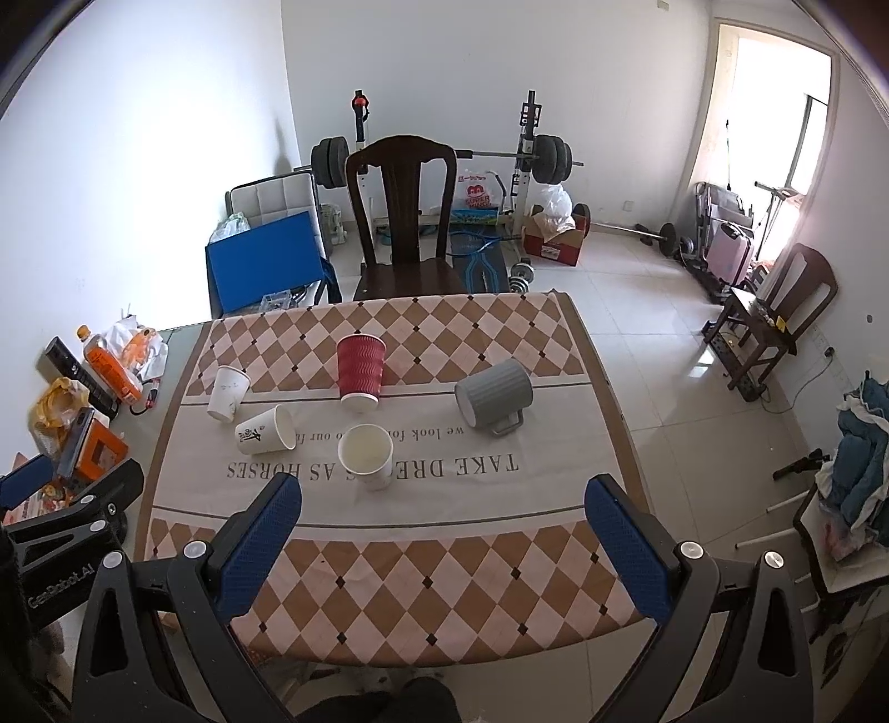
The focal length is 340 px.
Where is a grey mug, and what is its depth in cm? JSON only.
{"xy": [492, 397], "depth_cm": 51.4}
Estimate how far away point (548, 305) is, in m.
0.755
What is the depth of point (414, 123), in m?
1.814
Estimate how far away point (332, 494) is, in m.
0.492
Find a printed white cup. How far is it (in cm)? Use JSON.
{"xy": [270, 430], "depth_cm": 48.5}
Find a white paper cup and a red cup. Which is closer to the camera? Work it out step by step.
White paper cup: pixel (365, 447), depth: about 47.2 cm
Red cup: pixel (359, 352), depth: about 56.3 cm
Depths: 47.2 < 56.3
Answer: white paper cup
